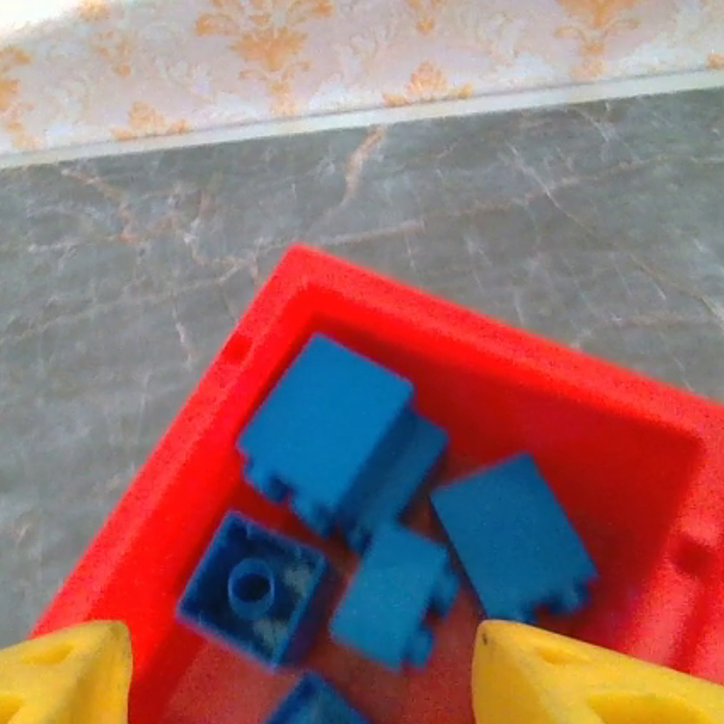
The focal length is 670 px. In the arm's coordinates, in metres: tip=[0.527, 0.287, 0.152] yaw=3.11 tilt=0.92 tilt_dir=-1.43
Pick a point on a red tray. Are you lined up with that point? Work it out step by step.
Red tray: pixel (648, 464)
Where the gripper would land if lowered vertically: (395, 691)
Error right in the picture ≈ 0.069 m
Error up in the picture ≈ 0.046 m
Picture right, in the arm's axes = (cos(yaw), sin(yaw)) = (cos(3.11), sin(3.11)) = (-1.000, 0.032)
Picture up, in the arm's axes = (-sin(yaw), cos(yaw)) = (-0.032, -1.000)
Move = error right × picture right + error up × picture up = 0.069 × (-1.000, 0.032) + 0.046 × (-0.032, -1.000) = (-0.070, -0.044) m
New position = tip + move = (0.527, 0.287) + (-0.070, -0.044) = (0.457, 0.243) m
Distance to move = √((-0.070)² + (-0.044)²) = 0.083 m
Lined up (within 0.02 m)? 0.083 ≥ 0.02, so no
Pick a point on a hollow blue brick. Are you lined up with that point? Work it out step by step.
Hollow blue brick: pixel (338, 443)
Where the gripper would land if lowered vertically: (395, 691)
Error right in the picture ≈ -0.004 m
Error up in the picture ≈ 0.055 m
Picture right, in the arm's axes = (cos(yaw), sin(yaw)) = (cos(3.11), sin(3.11)) = (-1.000, 0.032)
Picture up, in the arm's axes = (-sin(yaw), cos(yaw)) = (-0.032, -1.000)
Move = error right × picture right + error up × picture up = -0.004 × (-1.000, 0.032) + 0.055 × (-0.032, -1.000) = (0.002, -0.055) m
New position = tip + move = (0.527, 0.287) + (0.002, -0.055) = (0.529, 0.232) m
Distance to move = √(0.002² + (-0.055)²) = 0.055 m
Lined up (within 0.02 m)? 0.055 ≥ 0.02, so no
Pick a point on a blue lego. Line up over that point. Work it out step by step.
Blue lego: pixel (520, 549)
Where the gripper would land if lowered vertically: (395, 691)
Error right in the picture ≈ 0.039 m
Error up in the picture ≈ 0.033 m
Picture right, in the arm's axes = (cos(yaw), sin(yaw)) = (cos(3.11), sin(3.11)) = (-1.000, 0.032)
Picture up, in the arm's axes = (-sin(yaw), cos(yaw)) = (-0.032, -1.000)
Move = error right × picture right + error up × picture up = 0.039 × (-1.000, 0.032) + 0.033 × (-0.032, -1.000) = (-0.040, -0.032) m
New position = tip + move = (0.527, 0.287) + (-0.040, -0.032) = (0.487, 0.255) m
Distance to move = √((-0.040)² + (-0.032)²) = 0.051 m
Already lined up (within 0.02 m)? 0.051 ≥ 0.02, so no
